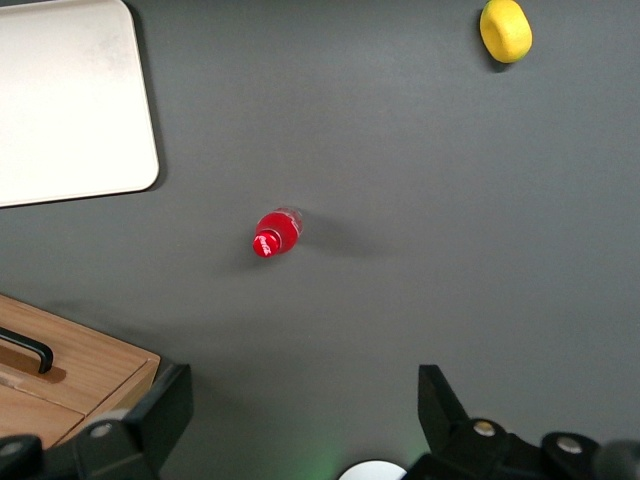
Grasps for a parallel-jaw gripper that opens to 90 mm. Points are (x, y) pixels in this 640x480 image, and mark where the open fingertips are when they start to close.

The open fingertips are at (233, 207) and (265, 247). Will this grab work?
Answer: No

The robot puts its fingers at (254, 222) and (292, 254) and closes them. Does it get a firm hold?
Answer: Yes

